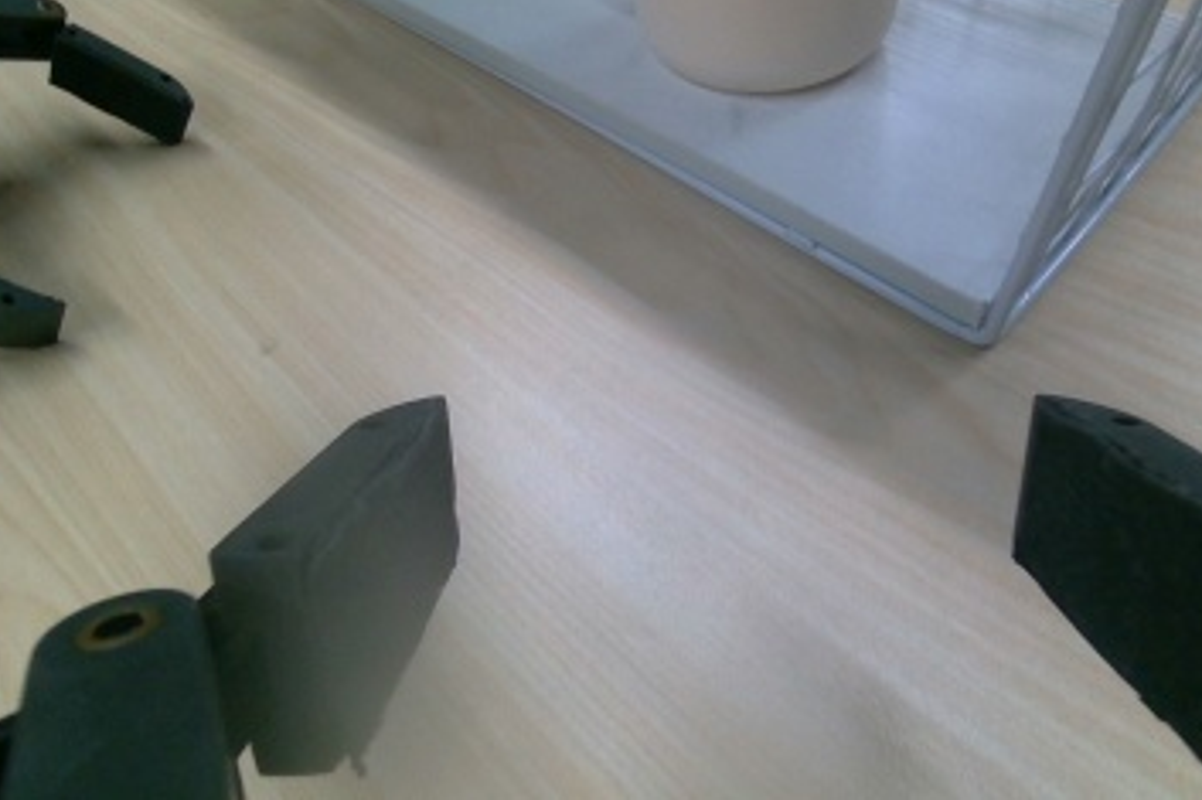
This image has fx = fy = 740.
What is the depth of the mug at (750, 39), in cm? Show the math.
Physical size ~ 7.4 cm
Opposite edges: (648, 39), (883, 39)
Size in pixels = 883 - 648 = 235 px
Depth = focal length * physical size / size in pixels = 740 * 7.4 / 235 = 23.3 cm
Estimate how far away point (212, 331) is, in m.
0.216
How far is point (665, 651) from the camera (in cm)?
15.4
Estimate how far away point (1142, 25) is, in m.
0.119
